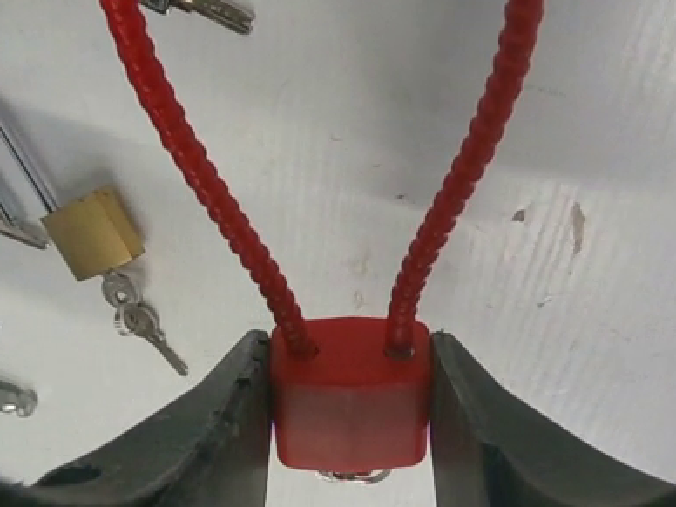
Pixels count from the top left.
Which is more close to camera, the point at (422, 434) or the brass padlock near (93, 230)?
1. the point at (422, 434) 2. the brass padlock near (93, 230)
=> 1. the point at (422, 434)
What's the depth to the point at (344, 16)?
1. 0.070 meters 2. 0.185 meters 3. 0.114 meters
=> 2. 0.185 meters
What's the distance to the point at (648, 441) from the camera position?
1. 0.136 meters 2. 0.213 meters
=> 2. 0.213 meters
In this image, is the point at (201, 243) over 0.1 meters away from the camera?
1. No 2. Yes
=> 2. Yes
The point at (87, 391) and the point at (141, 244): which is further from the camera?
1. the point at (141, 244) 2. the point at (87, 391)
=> 2. the point at (87, 391)
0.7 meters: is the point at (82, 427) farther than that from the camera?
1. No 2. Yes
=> 1. No
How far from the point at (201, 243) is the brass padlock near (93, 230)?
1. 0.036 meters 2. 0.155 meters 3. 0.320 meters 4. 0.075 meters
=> 1. 0.036 meters
